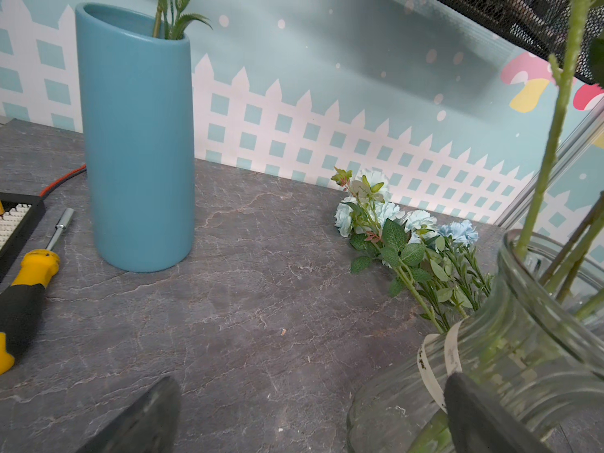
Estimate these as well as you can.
To shove the blue vase toward the middle of the image, which side of it do you press on, right or left?
Answer: left
Of right or left, which half of the picture contains the blue vase?
Answer: left
